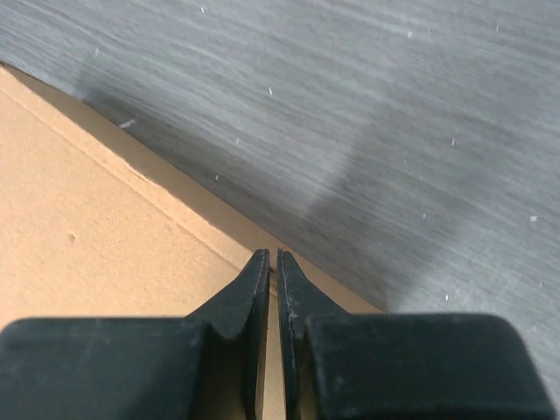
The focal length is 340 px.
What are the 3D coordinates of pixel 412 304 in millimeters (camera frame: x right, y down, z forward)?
(77, 51, 192)

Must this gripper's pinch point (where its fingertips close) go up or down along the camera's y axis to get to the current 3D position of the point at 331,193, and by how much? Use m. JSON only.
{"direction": "up", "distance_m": 0.030}

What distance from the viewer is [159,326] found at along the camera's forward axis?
0.113 feet

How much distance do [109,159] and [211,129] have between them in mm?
66

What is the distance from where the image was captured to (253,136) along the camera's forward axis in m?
0.21

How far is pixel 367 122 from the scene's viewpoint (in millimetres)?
188

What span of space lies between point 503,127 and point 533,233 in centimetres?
5.5

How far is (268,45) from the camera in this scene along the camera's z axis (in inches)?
7.90

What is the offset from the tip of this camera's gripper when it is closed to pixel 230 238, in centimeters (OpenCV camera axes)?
(-1.8, -0.7, 0.6)

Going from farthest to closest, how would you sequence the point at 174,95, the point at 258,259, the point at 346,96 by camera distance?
the point at 174,95 > the point at 346,96 > the point at 258,259

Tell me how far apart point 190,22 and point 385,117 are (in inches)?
5.35

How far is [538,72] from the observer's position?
16.0cm

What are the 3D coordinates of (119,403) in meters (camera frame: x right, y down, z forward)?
(-0.014, 0.017, 0.030)

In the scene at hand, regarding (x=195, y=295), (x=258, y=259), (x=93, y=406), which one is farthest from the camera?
(x=195, y=295)

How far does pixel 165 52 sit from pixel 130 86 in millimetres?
35

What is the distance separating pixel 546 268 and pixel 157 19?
0.878 feet

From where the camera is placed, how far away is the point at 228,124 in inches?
8.46

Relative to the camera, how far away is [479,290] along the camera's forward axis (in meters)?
0.18

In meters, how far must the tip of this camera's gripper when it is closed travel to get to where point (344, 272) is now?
0.07

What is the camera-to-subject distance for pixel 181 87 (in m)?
0.22

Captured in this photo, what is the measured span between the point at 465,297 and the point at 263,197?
4.94 inches

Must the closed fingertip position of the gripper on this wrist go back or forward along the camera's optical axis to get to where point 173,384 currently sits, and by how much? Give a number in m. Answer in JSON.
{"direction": "back", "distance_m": 0.115}

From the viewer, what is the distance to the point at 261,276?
0.11 m

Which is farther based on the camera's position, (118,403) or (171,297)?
(171,297)

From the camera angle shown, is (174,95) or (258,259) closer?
(258,259)

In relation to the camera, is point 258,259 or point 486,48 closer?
point 258,259

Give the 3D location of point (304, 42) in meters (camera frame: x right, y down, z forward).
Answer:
(0.016, -0.097, 0.194)
